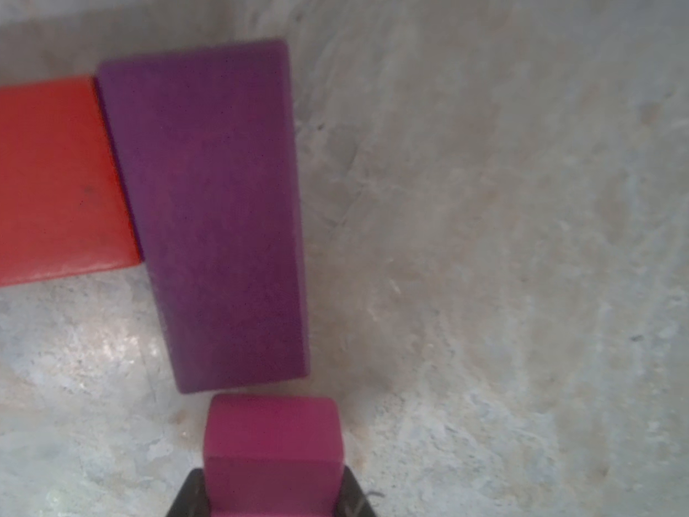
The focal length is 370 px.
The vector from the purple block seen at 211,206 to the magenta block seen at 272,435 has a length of 5.2 cm.
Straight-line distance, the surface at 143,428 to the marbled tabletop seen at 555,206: 11.6 cm.
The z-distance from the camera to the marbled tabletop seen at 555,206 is 9.7 cm.
